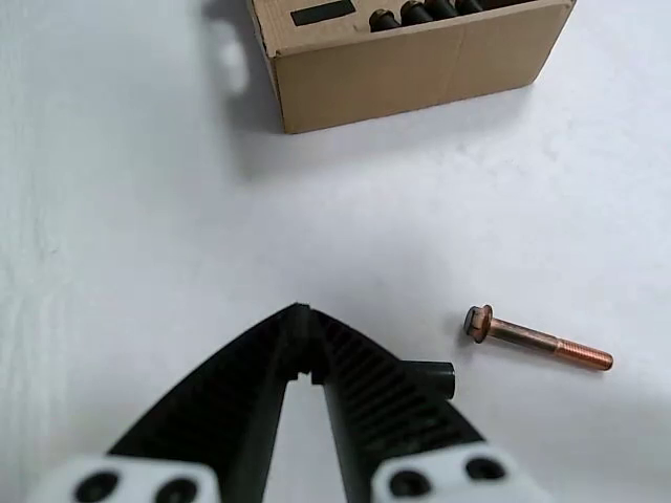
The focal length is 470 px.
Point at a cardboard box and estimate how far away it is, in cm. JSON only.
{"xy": [339, 72], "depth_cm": 28.7}
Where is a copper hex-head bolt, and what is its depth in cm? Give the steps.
Pixel: (480, 324)
Endpoints: (465, 317), (596, 369)
Apparent size = sqrt((596 - 465)^2 + (369 - 317)^2) = 141 px
Physical size: about 7.0 cm
Distance = focal length * physical size / apparent size = 470 * 7.0 / 141 = 23.3 cm
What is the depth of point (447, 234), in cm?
28.4
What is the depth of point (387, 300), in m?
0.264
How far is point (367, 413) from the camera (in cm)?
9.3
